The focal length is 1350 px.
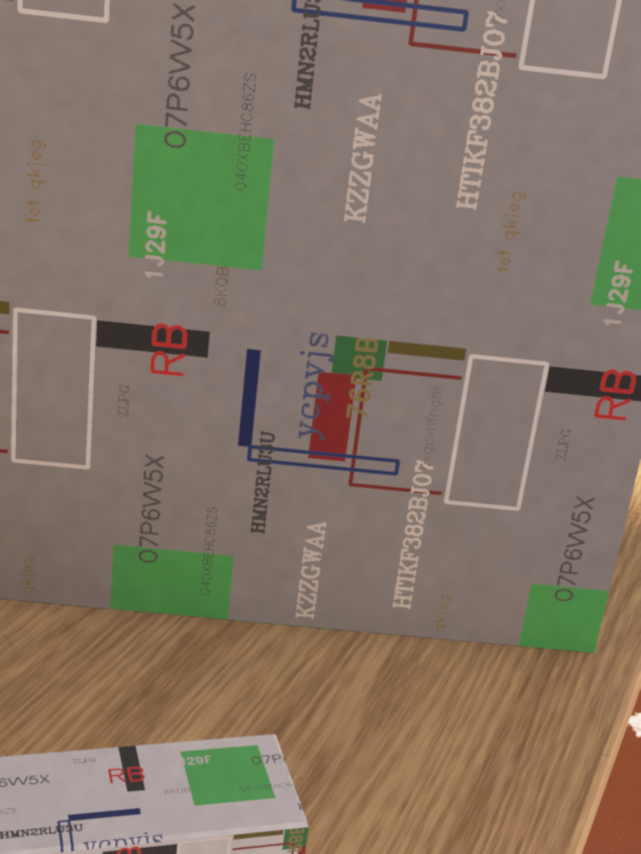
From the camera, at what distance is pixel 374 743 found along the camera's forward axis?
403 millimetres

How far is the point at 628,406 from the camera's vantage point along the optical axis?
0.418 m

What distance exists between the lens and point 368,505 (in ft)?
1.421

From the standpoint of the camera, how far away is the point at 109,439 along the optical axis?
16.63 inches

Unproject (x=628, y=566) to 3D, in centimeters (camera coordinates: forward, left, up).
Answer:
(51.5, -11.7, -5.3)

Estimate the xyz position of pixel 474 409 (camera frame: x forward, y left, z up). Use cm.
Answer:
(41.8, -4.8, 0.5)

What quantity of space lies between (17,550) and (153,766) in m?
0.176

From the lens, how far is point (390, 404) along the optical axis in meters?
0.418

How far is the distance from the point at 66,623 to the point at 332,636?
0.288 feet

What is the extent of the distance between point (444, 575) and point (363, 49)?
0.172 metres

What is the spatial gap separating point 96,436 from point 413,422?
99 mm

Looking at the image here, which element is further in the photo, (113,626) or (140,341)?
(113,626)

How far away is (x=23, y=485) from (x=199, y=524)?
5.7 cm

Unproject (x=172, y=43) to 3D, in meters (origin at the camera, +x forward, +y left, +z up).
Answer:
(0.370, 0.041, 0.105)

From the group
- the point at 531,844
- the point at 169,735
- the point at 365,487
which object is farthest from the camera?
the point at 365,487

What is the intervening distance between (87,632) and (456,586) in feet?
0.398

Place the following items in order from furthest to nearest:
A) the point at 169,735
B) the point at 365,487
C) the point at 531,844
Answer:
the point at 365,487
the point at 169,735
the point at 531,844

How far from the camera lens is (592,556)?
0.441m

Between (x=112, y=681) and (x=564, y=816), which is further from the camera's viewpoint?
(x=112, y=681)

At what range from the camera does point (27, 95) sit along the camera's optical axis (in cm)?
37.6

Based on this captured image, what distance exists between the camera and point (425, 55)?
37.2 centimetres

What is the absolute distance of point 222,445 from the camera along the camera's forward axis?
0.424 metres

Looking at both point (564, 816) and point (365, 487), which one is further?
point (365, 487)
